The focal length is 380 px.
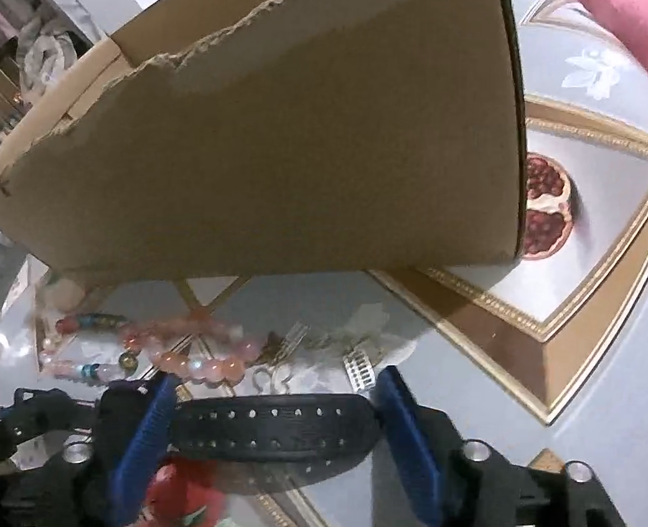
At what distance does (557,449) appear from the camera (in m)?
0.092

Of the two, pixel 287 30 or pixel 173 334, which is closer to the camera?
pixel 287 30

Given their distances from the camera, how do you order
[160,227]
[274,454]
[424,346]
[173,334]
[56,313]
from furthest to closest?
[56,313] → [173,334] → [160,227] → [424,346] → [274,454]

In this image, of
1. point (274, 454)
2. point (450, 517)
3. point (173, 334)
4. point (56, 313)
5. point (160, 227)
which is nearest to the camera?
point (450, 517)

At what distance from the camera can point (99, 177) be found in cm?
12.6

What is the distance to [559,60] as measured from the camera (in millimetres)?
169

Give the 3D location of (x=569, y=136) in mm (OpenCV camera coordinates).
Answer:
(117, -60, 147)

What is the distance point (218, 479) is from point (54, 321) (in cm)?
20.3

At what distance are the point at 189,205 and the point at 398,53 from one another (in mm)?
94

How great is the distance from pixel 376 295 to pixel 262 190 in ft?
0.198

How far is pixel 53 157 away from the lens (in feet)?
0.383

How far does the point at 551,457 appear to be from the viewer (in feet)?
0.299

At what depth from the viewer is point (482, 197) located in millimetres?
107

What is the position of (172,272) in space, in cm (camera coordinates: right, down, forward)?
(-8.1, 0.4, 19.4)

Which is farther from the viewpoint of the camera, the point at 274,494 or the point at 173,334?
the point at 173,334

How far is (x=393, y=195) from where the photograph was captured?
115 mm

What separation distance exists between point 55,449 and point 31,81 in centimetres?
220.4

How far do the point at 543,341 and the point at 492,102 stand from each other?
0.079m

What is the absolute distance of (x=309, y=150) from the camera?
4.08 inches

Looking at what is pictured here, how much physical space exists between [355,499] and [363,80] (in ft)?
0.398

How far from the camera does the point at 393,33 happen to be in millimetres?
69

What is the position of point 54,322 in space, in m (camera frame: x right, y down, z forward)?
(-0.203, 0.044, 0.236)
